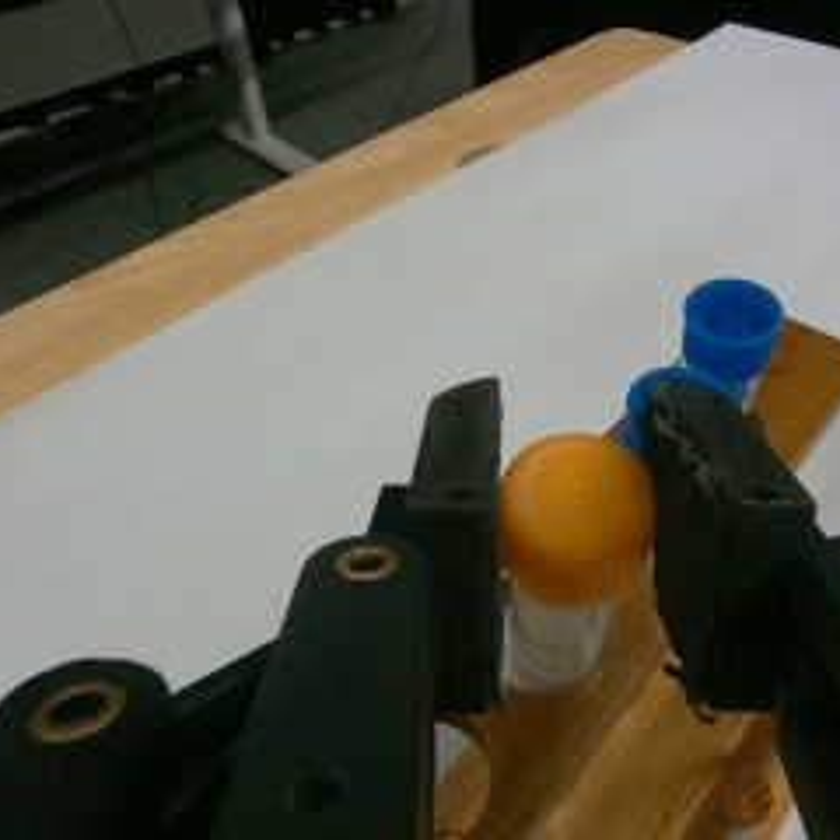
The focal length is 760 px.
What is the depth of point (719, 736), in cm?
18.4
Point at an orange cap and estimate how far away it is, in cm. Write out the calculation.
Location: (579, 484)
Opposite edges: (577, 435), (577, 603)
Apparent size = 603 - 435 = 168 px
Real size ≈ 2.0 cm
Distance from the camera = focal length · real size / apparent size = 760 · 2.0 / 168 = 9.0 cm
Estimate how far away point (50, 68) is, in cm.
141.2
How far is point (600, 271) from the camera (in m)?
0.35
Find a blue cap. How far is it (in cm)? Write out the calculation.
Location: (733, 306)
Opposite edges: (733, 278), (733, 379)
Apparent size = 379 - 278 = 101 px
Real size ≈ 1.8 cm
Distance from the camera = focal length · real size / apparent size = 760 · 1.8 / 101 = 13.5 cm
